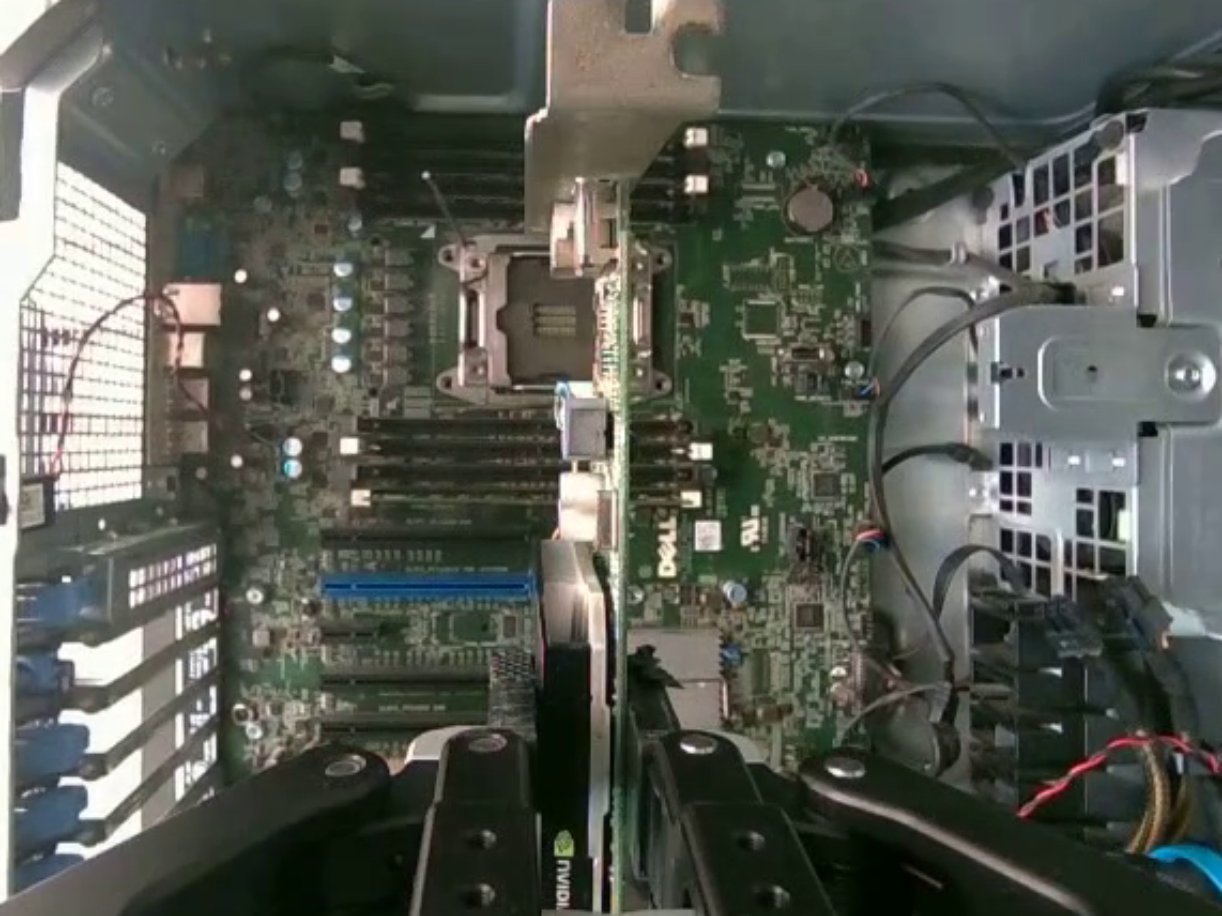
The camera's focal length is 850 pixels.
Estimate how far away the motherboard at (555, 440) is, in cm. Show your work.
Physical size ≈ 29.7 cm
Edge pixels: (176, 447), (862, 436)
Size in pixels = sqrt((862 - 176)^2 + (447 - 436)^2) = 686 px
Distance = focal length * physical size / size in pixels = 850 * 29.7 / 686 = 36.8 cm
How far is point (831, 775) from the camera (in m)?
0.10
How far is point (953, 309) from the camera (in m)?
0.39
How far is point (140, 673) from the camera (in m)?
0.28
